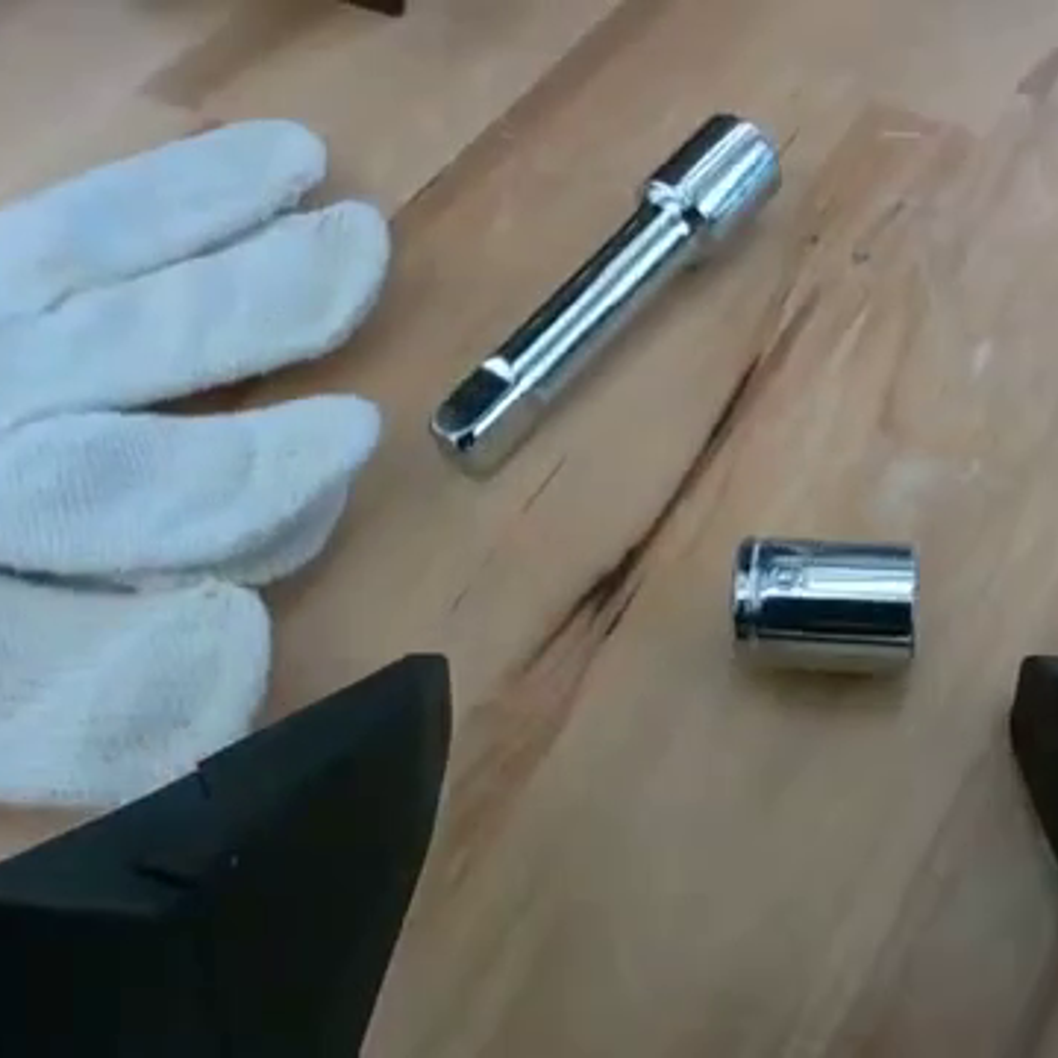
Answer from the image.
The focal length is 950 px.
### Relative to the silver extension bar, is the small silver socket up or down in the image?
down

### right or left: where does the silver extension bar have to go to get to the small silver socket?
right

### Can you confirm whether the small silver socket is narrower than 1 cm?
No.

